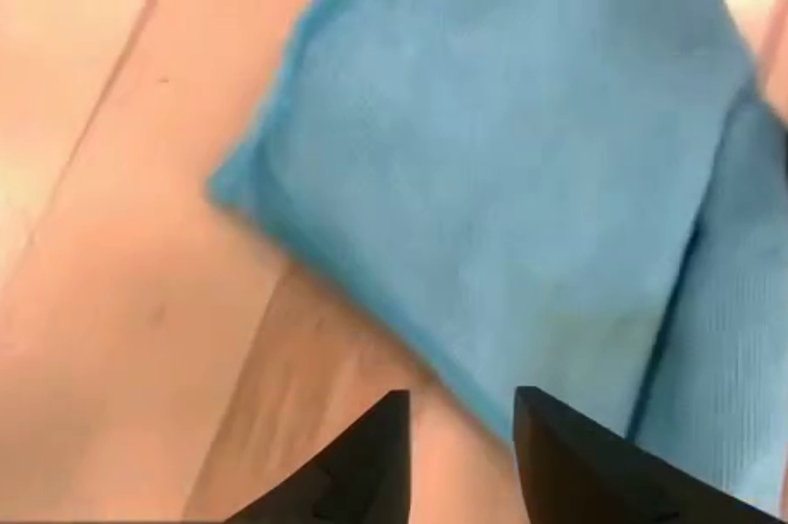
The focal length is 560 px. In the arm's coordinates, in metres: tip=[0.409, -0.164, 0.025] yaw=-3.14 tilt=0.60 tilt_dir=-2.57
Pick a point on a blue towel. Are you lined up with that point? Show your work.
Blue towel: pixel (509, 161)
Spot straight below the gripper: (394, 392)
Offset right in the image ≈ 0.031 m
Offset up in the image ≈ 0.057 m
Image right, in the arm's axes = (cos(yaw), sin(yaw)) = (cos(-3.14), sin(-3.14)) = (-1.000, -0.002)
Image up, in the arm's axes = (-sin(yaw), cos(yaw)) = (0.002, -1.000)
Move = offset right × image right + offset up × image up = 0.031 × (-1.000, -0.002) + 0.057 × (0.002, -1.000) = (-0.031, -0.057) m
New position = tip + move = (0.409, -0.164) + (-0.031, -0.057) = (0.378, -0.221) m
Distance to move = √((-0.031)² + (-0.057)²) = 0.065 m
Lined up (within 0.02 m)? 0.065 ≥ 0.02, so no
